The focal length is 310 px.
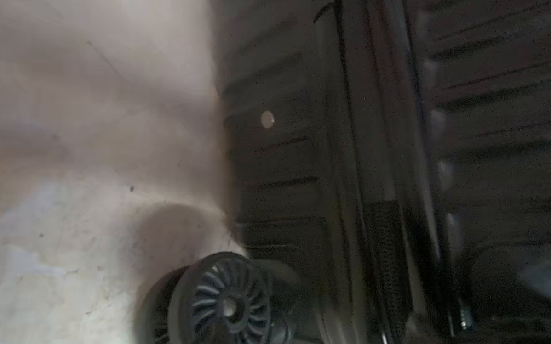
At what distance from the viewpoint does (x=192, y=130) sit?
0.193m

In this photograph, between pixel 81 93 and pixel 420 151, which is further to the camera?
pixel 81 93

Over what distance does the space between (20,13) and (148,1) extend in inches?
2.38

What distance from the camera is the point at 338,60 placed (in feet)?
0.444

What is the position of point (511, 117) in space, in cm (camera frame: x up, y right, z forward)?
(1.9, 8.7, 10.4)

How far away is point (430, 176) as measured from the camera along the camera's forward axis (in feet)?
0.392

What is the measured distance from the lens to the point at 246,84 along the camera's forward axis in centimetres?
18.5

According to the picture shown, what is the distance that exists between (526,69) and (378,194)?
0.070 meters

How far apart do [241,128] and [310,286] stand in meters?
0.093

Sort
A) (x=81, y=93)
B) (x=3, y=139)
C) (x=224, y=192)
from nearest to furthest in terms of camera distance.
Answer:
(x=3, y=139)
(x=81, y=93)
(x=224, y=192)

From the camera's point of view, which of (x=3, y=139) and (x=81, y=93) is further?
(x=81, y=93)

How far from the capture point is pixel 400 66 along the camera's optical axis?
11.9cm

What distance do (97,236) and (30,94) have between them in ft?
0.202

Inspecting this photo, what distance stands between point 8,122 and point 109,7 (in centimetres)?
7.1

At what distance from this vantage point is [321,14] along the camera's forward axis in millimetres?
142

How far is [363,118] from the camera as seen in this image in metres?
0.132

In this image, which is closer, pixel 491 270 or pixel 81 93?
pixel 491 270

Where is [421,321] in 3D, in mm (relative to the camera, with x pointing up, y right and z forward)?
(-40, 42, 86)

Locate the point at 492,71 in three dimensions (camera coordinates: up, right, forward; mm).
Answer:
(35, 82, 105)

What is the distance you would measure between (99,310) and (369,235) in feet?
0.399

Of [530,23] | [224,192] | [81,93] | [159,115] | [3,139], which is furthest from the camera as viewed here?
[224,192]

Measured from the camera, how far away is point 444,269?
0.119 metres

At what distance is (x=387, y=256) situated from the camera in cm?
12.7
